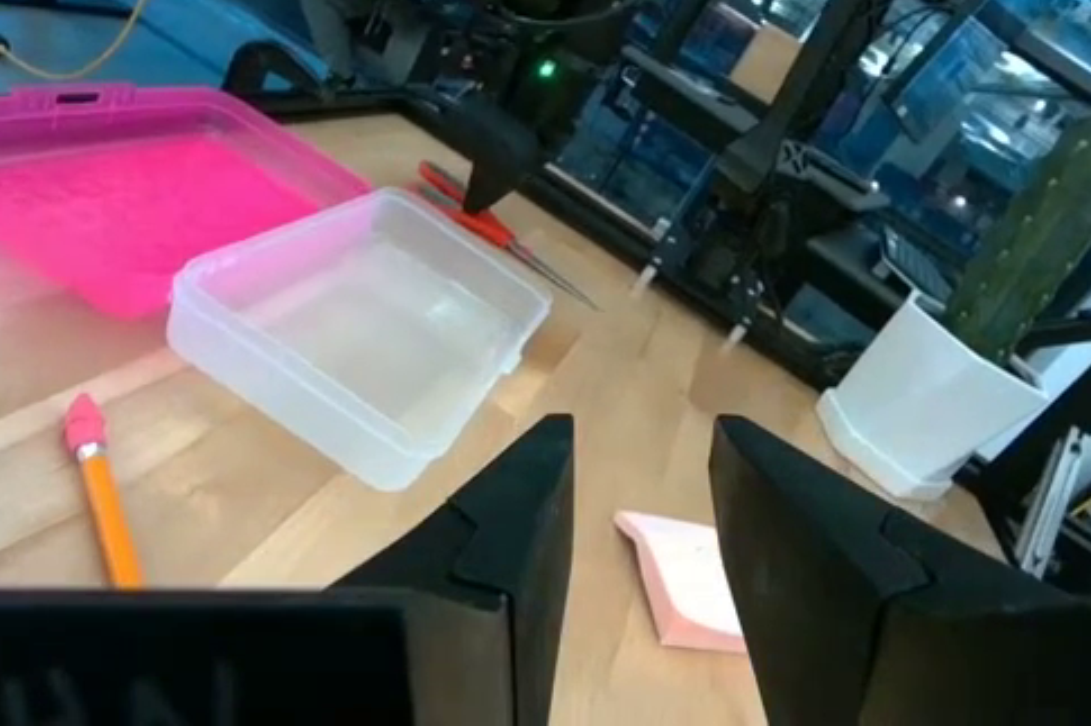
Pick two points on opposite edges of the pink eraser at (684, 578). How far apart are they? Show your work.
Real size ≈ 7.2 cm
Opposite edges: (662, 517), (711, 648)
Size in the image = √((711 − 662)² + (648 − 517)²) = 140 px
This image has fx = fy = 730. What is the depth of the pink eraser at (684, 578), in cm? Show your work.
Depth = focal length × real size / size in the image = 730 × 7.2 / 140 = 37.5 cm
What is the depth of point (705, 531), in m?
0.41
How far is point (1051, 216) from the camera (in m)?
0.58
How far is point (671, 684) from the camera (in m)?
0.33
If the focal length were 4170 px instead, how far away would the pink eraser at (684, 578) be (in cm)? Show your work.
Depth = focal length × real size / size in the image = 4170 × 7.2 / 140 = 214.5 cm
